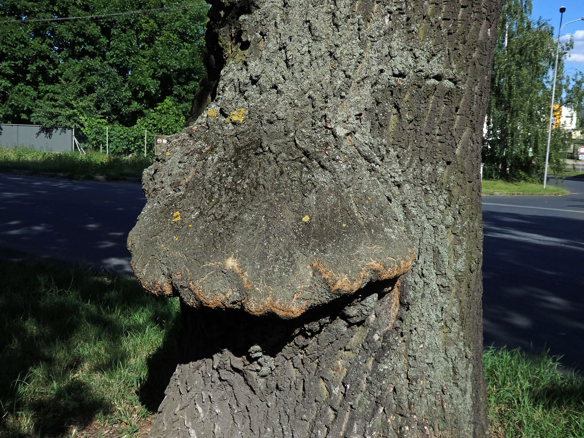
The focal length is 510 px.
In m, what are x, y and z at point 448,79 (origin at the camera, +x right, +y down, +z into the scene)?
(0.56, -0.50, 1.84)

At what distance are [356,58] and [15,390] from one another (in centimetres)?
248

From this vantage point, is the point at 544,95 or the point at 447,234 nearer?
the point at 447,234

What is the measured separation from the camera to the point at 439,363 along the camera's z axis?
1959 mm

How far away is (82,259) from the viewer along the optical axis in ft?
19.3

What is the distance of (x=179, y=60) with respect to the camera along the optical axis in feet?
87.1

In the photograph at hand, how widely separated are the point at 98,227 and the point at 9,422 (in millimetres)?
5778

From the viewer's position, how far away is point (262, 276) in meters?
1.49

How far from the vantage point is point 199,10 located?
27.7 metres

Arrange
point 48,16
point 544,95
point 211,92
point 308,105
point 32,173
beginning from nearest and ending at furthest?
point 308,105, point 211,92, point 32,173, point 544,95, point 48,16

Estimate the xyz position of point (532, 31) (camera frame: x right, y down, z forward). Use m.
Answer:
(10.30, -8.04, 21.92)

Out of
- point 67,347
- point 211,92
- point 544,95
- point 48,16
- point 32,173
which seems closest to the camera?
point 211,92

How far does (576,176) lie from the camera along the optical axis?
35.4 meters

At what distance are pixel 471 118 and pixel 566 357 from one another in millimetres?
2654

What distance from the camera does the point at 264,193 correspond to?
1653mm

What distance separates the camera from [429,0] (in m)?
1.80

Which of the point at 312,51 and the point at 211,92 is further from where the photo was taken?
the point at 211,92

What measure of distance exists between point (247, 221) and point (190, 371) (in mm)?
864

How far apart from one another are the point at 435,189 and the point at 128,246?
1.11m

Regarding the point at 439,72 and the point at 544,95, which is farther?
the point at 544,95

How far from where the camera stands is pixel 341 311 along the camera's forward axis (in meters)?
1.72

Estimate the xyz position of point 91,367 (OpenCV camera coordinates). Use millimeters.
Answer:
(-1197, 888, 3055)

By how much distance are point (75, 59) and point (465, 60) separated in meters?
29.2
